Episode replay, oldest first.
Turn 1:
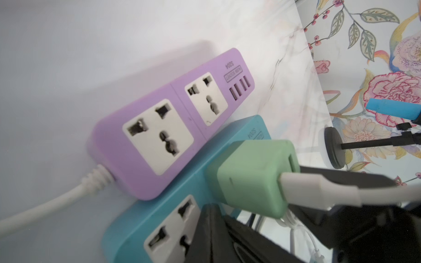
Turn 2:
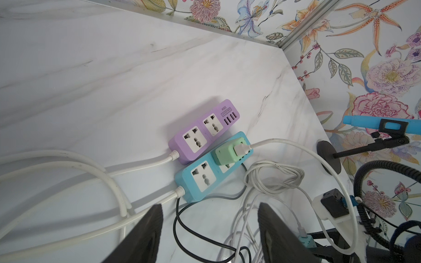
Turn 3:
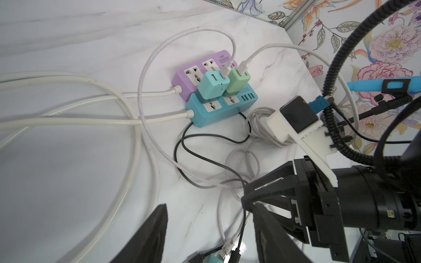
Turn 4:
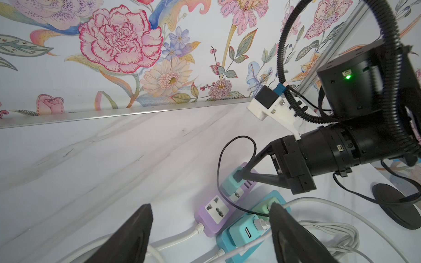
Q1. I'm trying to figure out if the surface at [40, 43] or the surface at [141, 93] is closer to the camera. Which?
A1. The surface at [40, 43].

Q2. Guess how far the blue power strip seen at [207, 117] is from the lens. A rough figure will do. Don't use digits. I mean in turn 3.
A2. Two hundred forty-seven millimetres.

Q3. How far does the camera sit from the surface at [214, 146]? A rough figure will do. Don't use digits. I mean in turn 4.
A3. Four hundred five millimetres.

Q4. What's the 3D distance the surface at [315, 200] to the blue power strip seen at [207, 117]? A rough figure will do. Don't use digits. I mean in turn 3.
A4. One hundred sixty-six millimetres.

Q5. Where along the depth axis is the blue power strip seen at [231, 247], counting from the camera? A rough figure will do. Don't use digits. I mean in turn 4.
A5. Two hundred forty-eight millimetres.

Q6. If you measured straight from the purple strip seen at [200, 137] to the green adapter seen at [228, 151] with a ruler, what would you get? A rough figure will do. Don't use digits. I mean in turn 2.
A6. Fifty-six millimetres.

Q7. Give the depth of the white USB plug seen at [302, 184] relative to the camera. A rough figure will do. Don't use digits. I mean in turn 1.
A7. Sixty-nine millimetres.

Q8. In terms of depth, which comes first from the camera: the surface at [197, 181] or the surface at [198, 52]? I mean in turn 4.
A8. The surface at [197, 181].

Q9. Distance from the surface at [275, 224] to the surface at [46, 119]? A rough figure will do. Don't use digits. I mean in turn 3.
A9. Two hundred forty-four millimetres.

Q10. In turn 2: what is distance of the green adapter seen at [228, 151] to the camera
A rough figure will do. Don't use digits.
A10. Two hundred twenty-eight millimetres.

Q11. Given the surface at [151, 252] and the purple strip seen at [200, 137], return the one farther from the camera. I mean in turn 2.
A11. The purple strip seen at [200, 137].

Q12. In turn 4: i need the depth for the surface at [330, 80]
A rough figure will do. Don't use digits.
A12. One hundred sixty-three millimetres.

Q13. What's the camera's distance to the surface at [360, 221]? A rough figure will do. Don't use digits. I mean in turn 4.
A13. Three hundred eighty-two millimetres.

